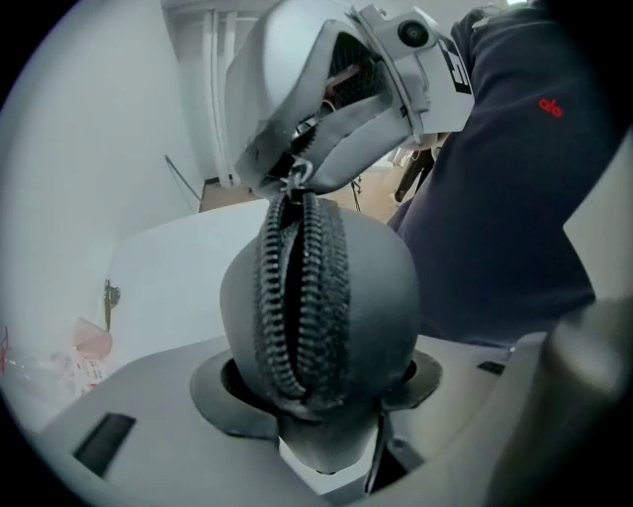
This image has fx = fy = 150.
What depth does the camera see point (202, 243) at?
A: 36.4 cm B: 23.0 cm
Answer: A
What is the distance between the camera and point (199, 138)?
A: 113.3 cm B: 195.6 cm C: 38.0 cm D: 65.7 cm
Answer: A
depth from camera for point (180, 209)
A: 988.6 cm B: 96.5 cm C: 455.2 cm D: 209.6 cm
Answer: B
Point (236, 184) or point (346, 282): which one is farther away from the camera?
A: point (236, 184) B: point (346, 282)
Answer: A
